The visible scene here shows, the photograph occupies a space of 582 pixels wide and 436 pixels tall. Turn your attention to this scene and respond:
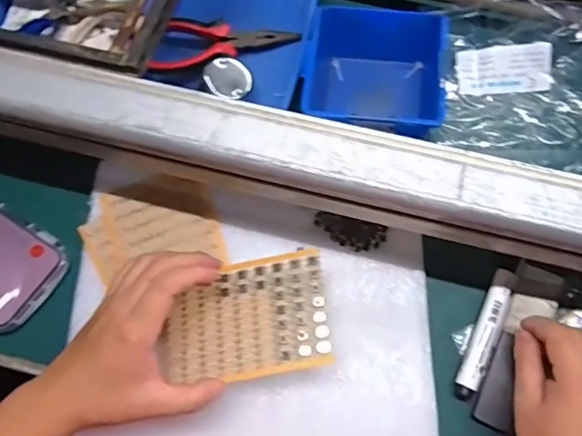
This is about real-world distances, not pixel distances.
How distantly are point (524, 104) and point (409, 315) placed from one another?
235mm

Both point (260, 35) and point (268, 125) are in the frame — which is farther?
point (260, 35)

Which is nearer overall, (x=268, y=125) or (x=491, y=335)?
(x=268, y=125)

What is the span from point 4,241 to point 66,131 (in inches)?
6.25

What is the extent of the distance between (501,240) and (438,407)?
0.14 m

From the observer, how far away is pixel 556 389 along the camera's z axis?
306mm

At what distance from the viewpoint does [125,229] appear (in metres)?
0.45

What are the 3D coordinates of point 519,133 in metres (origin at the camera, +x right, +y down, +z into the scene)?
(0.216, -0.079, 0.452)

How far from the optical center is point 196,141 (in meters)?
0.35

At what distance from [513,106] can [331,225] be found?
215mm

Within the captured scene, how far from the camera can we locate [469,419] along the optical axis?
0.38 metres

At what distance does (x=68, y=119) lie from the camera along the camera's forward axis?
0.37m

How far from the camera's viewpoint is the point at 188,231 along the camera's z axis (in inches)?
17.61

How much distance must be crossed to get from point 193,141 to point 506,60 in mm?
313

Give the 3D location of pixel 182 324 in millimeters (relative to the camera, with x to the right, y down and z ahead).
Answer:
(-80, 80, 396)

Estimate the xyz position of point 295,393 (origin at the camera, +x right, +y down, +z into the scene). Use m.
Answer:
(0.004, 0.133, 0.393)

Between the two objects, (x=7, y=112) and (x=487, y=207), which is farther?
(x=7, y=112)

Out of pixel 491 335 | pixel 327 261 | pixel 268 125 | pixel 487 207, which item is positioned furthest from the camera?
pixel 327 261

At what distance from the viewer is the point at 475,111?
46.4 centimetres

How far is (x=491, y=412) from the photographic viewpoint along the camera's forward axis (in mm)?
374

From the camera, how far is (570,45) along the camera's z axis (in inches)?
17.41

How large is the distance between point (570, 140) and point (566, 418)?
263mm

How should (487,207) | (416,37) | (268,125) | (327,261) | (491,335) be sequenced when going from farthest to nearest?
(416,37) > (327,261) > (491,335) > (268,125) > (487,207)
